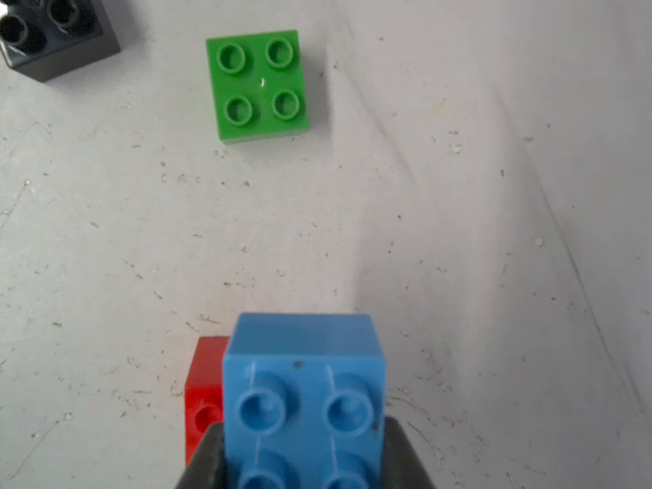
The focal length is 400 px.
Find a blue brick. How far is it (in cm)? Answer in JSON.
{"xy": [302, 365], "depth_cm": 7.5}
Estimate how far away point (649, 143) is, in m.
0.180
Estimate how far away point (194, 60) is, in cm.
15.3
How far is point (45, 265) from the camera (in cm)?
15.2
